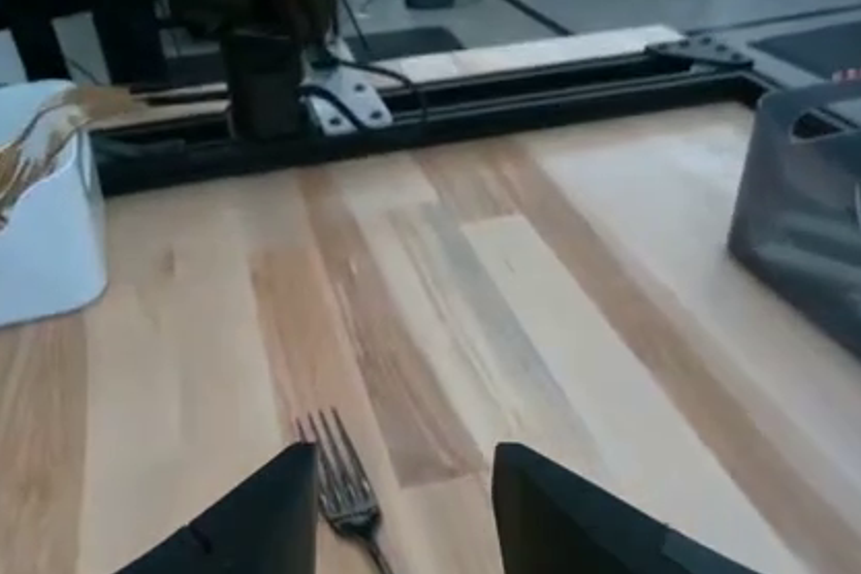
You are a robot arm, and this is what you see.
### How far forward along the gripper's axis does the fork seen at [376, 552] sit relative to the gripper's fingertips in cm? Digits only.
11.5

### Find the gripper-frame vertical offset from the pointing axis to the fork seen at [376, 552]. [cm]
down: 10.2

